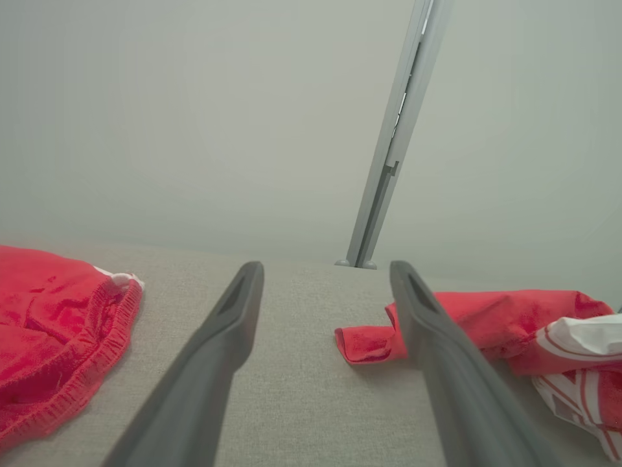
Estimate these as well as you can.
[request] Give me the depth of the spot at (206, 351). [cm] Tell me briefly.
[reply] Estimated at 7.3 cm.
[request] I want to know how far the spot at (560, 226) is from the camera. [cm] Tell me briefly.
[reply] Around 80.9 cm.
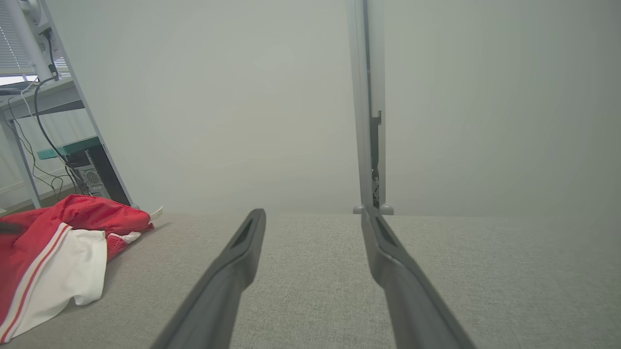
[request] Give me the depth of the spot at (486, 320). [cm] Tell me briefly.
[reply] Estimated at 19.6 cm.
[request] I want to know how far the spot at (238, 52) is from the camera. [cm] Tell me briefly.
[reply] Around 61.8 cm.
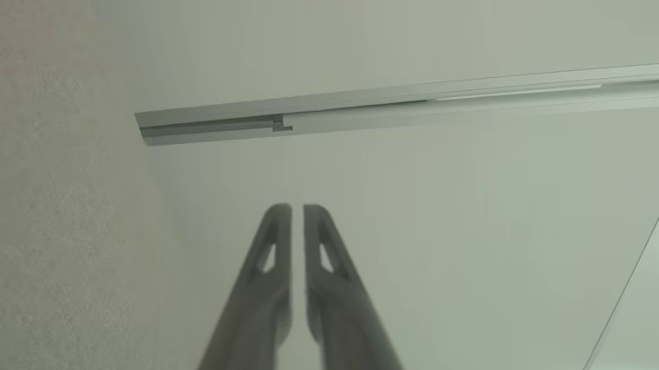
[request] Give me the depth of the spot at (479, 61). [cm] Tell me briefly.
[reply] Estimated at 49.7 cm.
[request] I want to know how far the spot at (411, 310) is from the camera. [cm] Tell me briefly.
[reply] Around 77.7 cm.
